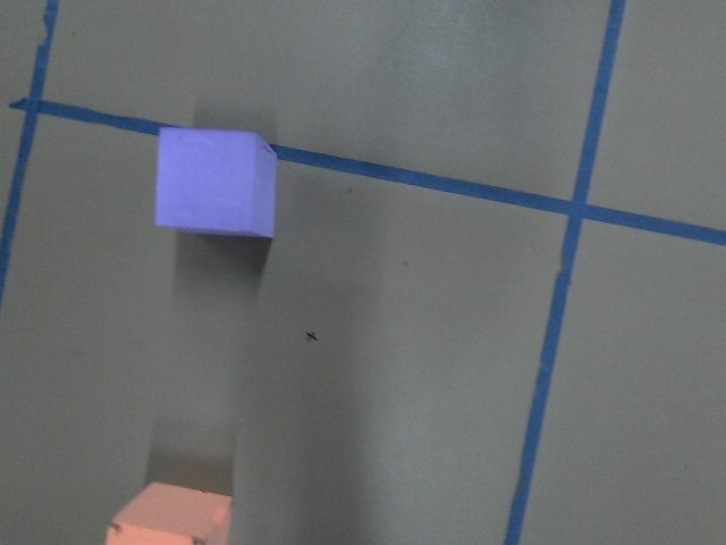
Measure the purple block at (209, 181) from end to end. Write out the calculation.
Actual size ~ 7.6 cm
Opposite edges: (157, 179), (274, 185)
Size in pixels = sqrt((274 - 157)**2 + (185 - 179)**2) = 117 px
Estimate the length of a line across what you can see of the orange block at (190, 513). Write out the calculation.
Actual size ~ 7.4 cm
Opposite edges: (118, 513), (230, 513)
Size in pixels = 230 - 118 = 112 px
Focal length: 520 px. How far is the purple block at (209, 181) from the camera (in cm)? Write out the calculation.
Depth = focal length * actual size / size in pixels = 520 * 7.6 / 117 = 33.8 cm
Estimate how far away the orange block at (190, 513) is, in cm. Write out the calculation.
Depth = focal length * actual size / size in pixels = 520 * 7.4 / 112 = 34.4 cm
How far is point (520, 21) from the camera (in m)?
0.37
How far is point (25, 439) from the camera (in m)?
0.38
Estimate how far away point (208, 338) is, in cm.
37.8
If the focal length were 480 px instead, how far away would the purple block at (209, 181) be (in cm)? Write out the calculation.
Depth = focal length * actual size / size in pixels = 480 * 7.6 / 117 = 31.2 cm
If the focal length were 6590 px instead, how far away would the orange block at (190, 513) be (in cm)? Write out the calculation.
Depth = focal length * actual size / size in pixels = 6590 * 7.4 / 112 = 435.4 cm
